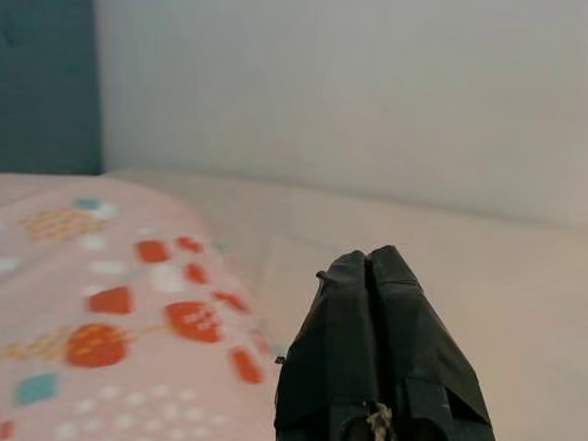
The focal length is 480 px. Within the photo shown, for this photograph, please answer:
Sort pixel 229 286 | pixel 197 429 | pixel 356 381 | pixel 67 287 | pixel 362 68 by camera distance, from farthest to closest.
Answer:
pixel 362 68 → pixel 229 286 → pixel 67 287 → pixel 197 429 → pixel 356 381

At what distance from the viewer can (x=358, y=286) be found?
0.270 feet

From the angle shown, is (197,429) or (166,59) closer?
(197,429)

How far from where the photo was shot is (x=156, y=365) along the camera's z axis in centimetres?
22.9

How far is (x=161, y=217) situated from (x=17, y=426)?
24.0 cm

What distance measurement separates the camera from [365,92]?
2.689 feet

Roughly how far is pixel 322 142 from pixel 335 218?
158 mm

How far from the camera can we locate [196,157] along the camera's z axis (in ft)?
2.98

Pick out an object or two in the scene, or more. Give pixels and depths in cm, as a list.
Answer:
- white wall [409, 52]: 79.8 cm
- pillow [56, 333]: 24.0 cm

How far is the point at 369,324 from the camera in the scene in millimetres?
76

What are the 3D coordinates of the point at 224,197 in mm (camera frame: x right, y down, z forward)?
(-118, -39, 823)

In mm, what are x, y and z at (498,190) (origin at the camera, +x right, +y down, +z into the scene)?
(366, -53, 834)

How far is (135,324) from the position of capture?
25.7 cm

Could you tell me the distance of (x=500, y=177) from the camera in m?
0.82

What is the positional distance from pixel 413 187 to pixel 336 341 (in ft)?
2.68

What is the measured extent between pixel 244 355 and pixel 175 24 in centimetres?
73.7

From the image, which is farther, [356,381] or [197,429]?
[197,429]

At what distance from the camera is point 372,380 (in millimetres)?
66
